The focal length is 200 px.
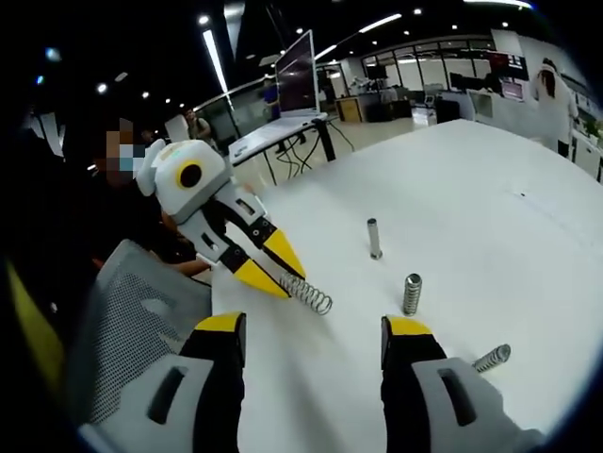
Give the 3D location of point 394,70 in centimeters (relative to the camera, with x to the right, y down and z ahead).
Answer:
(247.7, -466.8, 401.9)

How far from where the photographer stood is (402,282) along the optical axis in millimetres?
208

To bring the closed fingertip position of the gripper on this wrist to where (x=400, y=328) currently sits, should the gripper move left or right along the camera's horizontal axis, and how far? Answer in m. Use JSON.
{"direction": "right", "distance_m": 0.043}

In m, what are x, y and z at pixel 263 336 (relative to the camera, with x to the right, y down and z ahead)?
(-0.054, 0.125, 0.209)

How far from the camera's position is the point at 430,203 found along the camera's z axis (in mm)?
296

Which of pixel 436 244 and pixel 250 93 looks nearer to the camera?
pixel 436 244

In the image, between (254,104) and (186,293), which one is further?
(254,104)

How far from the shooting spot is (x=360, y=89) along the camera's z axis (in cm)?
419.1

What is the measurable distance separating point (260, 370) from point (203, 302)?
0.16m

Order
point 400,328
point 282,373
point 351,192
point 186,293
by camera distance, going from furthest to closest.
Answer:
point 351,192 > point 186,293 > point 282,373 > point 400,328

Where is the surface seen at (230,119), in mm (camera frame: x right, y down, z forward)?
(-2218, -3129, 4682)

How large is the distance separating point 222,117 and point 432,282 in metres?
6.07

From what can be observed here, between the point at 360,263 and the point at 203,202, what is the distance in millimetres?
200

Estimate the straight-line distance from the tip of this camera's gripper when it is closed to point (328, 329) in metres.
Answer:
0.08

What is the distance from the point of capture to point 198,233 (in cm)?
17.3

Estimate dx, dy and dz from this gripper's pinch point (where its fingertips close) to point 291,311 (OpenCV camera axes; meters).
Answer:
(-0.025, 0.036, 0.101)

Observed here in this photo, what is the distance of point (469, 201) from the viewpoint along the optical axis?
0.26 meters

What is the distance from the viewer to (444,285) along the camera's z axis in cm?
18.3

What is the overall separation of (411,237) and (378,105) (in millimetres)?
5054

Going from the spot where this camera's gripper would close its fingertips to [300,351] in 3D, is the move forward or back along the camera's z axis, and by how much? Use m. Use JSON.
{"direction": "forward", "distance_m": 0.057}

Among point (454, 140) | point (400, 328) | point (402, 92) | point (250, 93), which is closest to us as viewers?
point (400, 328)

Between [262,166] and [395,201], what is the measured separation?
3.60 metres

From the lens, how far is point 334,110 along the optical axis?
469.2cm

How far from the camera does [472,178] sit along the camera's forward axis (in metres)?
0.31

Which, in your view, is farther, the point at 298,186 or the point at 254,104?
the point at 254,104

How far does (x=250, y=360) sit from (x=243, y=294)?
4.15 inches

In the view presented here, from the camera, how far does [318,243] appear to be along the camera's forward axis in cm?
30.8
